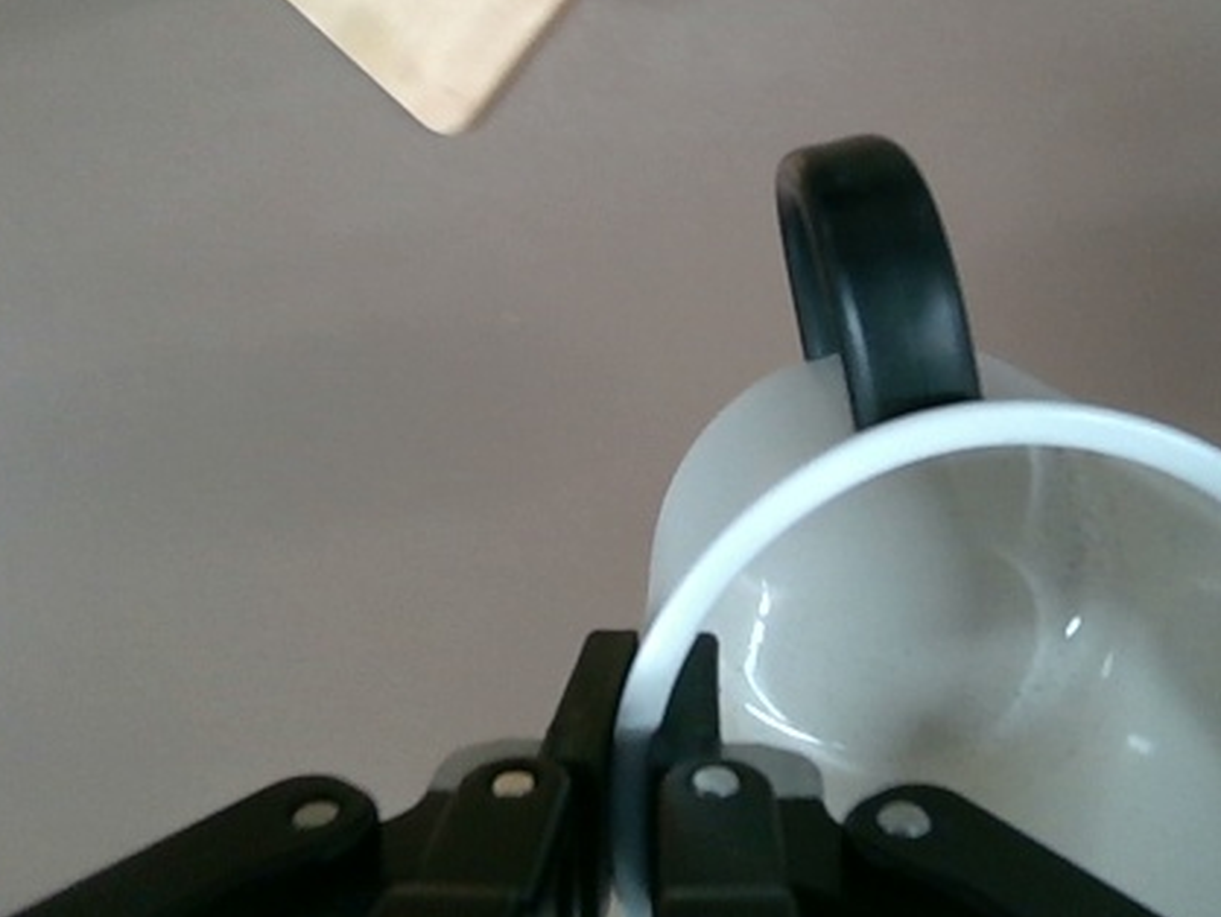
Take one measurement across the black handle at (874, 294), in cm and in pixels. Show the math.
Real size ≈ 3.5 cm
Edge pixels: (836, 140), (904, 412)
Size in pixels = √((904 − 836)² + (412 − 140)²) = 280 px
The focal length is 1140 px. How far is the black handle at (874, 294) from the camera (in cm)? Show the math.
Distance = focal length × real size / size in pixels = 1140 × 3.5 / 280 = 14.2 cm
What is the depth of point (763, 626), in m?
0.20
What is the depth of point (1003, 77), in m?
0.48
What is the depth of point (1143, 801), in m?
0.17
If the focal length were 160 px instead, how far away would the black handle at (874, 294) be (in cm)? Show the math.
Distance = focal length × real size / size in pixels = 160 × 3.5 / 280 = 2.0 cm
